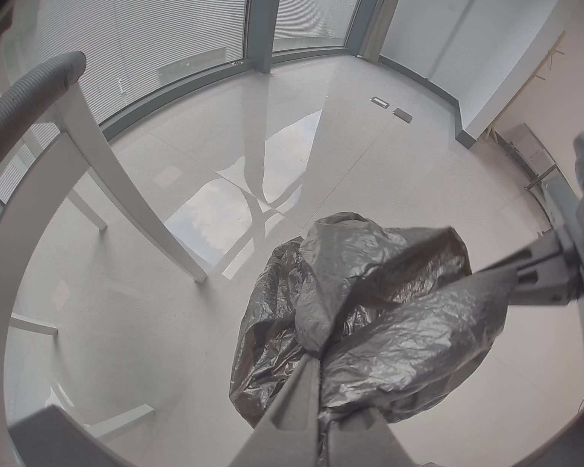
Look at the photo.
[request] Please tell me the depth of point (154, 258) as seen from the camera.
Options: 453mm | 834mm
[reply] 453mm
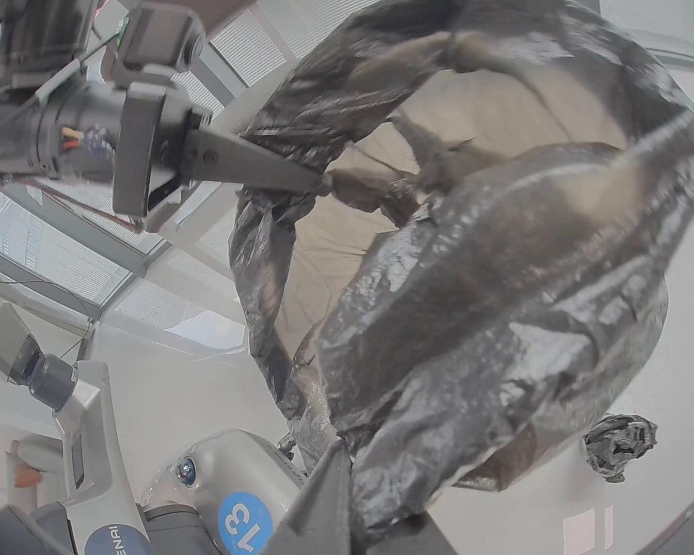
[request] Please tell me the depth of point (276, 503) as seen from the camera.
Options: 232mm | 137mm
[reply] 232mm
